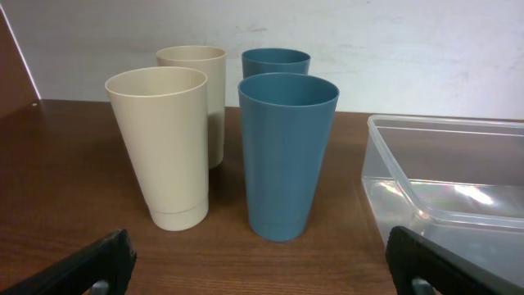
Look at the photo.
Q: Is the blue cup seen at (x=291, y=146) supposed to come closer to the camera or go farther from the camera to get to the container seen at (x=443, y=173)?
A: farther
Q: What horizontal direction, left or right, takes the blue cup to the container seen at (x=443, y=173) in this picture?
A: right
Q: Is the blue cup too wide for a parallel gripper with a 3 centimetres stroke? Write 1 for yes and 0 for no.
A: 1
